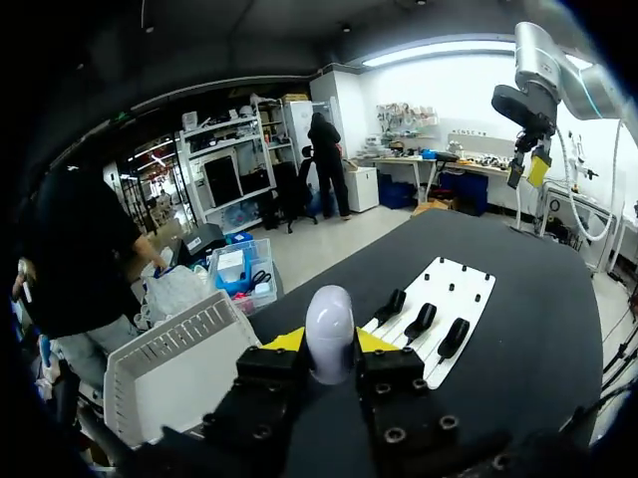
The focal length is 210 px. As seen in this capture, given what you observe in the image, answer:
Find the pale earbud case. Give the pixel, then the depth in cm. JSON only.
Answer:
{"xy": [329, 317], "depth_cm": 9.1}

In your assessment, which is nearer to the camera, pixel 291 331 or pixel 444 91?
pixel 291 331

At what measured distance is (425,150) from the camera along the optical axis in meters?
2.518

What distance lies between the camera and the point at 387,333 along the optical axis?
0.314 m

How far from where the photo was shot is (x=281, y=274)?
193.8 centimetres

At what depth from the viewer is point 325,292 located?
0.370ft

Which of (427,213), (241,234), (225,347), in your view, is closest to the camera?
(225,347)

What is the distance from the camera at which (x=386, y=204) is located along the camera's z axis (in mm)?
3126

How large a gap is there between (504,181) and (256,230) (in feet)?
12.146

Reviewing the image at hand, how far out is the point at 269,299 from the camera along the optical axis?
0.569 m

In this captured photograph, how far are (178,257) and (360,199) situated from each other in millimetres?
2381

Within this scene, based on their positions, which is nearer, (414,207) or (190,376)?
(190,376)

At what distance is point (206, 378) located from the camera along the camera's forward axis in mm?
266

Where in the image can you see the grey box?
(170, 371)

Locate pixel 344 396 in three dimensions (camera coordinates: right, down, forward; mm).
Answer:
(14, 200, 237)

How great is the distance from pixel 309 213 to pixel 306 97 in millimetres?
2054

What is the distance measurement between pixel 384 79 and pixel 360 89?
0.591 meters

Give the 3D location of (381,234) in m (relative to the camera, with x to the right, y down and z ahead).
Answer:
(0.539, -0.184, 2.347)

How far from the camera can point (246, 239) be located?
121.2cm
